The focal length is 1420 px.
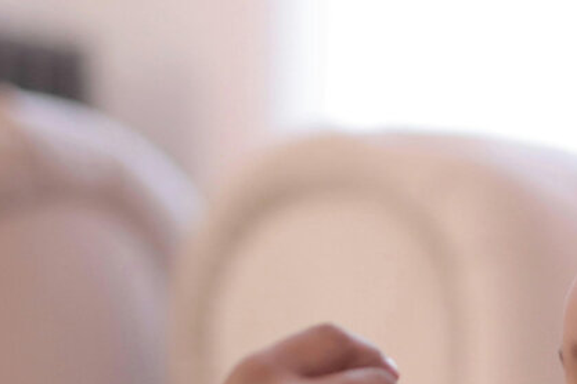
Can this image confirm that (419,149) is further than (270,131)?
No

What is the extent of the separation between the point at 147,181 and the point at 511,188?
74 cm

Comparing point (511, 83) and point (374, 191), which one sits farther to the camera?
point (511, 83)

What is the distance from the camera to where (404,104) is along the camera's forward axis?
2.70 meters

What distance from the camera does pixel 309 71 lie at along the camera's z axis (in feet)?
10.0

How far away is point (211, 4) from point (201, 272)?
1.67 m

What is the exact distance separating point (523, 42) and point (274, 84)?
2.81 ft

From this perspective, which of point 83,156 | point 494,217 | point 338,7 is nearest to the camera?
point 494,217

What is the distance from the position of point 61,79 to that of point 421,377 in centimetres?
217

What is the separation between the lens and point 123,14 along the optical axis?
3507 mm

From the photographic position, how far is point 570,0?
231 centimetres

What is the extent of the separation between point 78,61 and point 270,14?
22.9 inches

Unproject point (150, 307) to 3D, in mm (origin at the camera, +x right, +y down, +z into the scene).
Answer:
(-198, 165, 2012)

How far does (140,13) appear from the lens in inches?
137

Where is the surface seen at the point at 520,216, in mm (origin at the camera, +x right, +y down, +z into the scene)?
(229, 24, 1412)

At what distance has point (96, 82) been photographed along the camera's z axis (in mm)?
3555

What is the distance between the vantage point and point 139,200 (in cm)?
203

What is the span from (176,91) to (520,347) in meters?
2.13

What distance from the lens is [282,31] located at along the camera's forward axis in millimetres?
3132

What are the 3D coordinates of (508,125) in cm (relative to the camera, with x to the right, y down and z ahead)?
(36, -11, 236)

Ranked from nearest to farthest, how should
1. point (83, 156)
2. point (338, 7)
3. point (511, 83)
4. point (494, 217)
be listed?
point (494, 217)
point (83, 156)
point (511, 83)
point (338, 7)

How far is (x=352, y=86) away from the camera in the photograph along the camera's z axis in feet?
9.58

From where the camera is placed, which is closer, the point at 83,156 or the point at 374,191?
the point at 374,191
